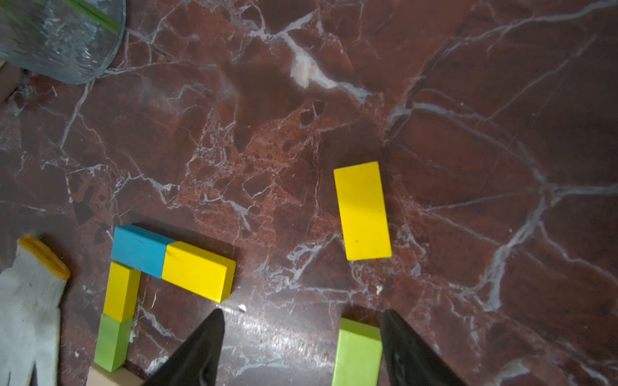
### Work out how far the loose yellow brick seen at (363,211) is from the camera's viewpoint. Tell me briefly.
Approximately 0.148 metres.

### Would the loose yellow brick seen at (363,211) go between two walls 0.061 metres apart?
yes

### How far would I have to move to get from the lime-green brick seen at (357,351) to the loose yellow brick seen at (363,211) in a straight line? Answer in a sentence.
They're about 0.091 metres apart.

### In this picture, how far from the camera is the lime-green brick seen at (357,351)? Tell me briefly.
Approximately 0.151 metres.

